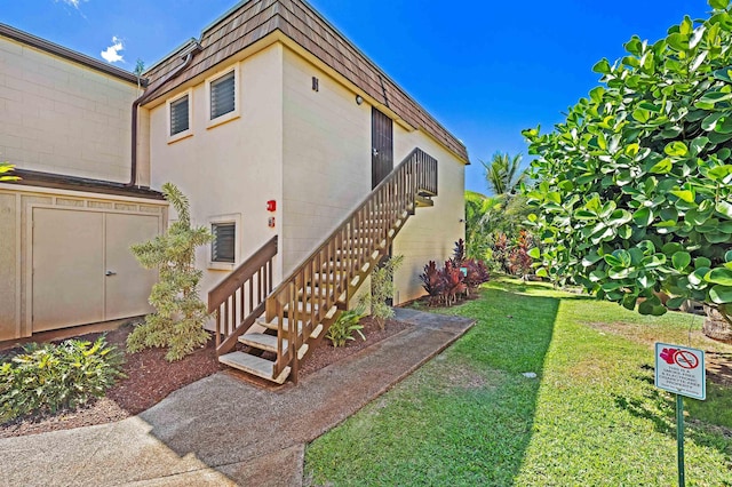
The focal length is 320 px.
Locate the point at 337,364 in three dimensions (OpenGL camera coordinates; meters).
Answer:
(-0.39, -1.69, -4.46)

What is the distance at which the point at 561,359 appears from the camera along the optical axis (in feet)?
15.7

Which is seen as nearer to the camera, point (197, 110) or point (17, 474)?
point (17, 474)

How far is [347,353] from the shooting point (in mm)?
4871

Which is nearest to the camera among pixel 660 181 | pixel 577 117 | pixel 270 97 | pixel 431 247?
pixel 660 181

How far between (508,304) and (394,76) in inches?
271

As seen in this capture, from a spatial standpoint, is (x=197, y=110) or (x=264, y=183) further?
(x=197, y=110)

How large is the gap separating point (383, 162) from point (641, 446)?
6454mm

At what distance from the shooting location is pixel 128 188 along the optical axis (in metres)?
6.87

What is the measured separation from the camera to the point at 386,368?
4.30 metres

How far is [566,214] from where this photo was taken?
2.95 metres

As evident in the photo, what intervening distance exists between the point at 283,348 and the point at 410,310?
4.42 meters

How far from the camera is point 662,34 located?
2.41 metres

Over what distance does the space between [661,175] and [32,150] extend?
9.68 metres

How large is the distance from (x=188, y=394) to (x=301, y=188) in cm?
334

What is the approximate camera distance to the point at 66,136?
21.9 ft

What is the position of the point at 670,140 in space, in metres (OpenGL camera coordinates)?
(2.52, 0.85, -2.64)

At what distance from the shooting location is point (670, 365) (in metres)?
2.35

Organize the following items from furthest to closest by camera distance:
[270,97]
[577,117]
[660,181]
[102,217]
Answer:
[102,217] → [270,97] → [577,117] → [660,181]

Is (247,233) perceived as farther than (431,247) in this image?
No

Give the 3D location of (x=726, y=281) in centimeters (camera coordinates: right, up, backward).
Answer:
(200, -21, -177)

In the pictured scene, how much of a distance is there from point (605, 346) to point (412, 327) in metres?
3.24

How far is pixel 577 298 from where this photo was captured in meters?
9.91
